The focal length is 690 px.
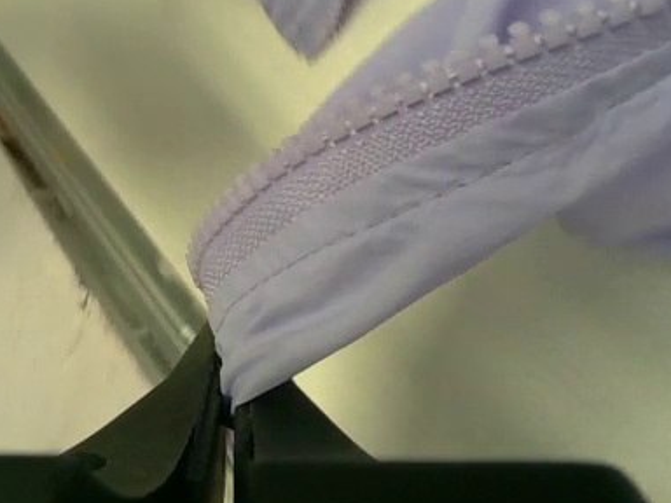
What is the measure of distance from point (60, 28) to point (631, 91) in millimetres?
276

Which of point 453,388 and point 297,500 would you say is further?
point 453,388

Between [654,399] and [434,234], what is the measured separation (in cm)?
10.6

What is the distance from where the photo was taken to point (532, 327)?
7.77 inches

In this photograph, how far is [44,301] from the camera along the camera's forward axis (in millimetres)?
324

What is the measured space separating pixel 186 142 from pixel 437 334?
4.98 inches

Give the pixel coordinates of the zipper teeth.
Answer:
(439, 74)

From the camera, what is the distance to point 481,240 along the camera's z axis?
111 mm

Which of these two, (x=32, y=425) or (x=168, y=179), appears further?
(x=32, y=425)

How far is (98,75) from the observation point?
0.296m

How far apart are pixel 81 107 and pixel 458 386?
209 millimetres

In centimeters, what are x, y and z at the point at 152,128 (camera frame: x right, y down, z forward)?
(-7.6, -5.1, 27.9)

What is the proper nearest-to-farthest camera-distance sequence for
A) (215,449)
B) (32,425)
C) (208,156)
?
(215,449) → (208,156) → (32,425)

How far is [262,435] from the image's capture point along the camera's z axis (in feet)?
0.271

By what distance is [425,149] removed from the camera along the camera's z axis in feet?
0.349

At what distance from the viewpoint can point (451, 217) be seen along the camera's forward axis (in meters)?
0.109

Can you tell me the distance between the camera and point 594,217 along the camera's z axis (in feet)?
0.595

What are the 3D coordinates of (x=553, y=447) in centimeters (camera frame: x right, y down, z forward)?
(6.0, 5.5, 19.6)
